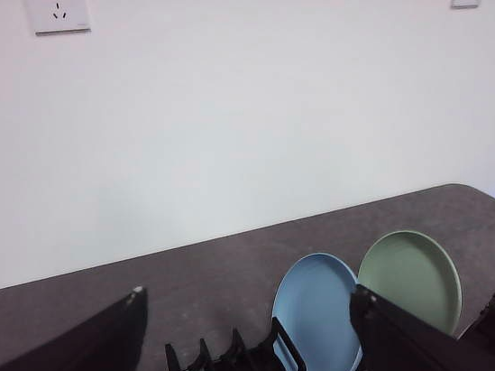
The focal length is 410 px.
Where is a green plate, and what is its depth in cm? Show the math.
Position in the image: (407, 266)
Opposite edges: (371, 247), (461, 298)
Size in the image = √((461 - 371)² + (298 - 247)²) = 103 px
Physical size ≈ 16.6 cm
Distance = focal length × physical size / size in the image = 410 × 16.6 / 103 = 66.1 cm
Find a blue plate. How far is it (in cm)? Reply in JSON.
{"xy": [316, 288], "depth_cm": 63.8}
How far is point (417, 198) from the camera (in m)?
1.116
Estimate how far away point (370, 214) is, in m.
1.048
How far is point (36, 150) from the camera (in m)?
0.753
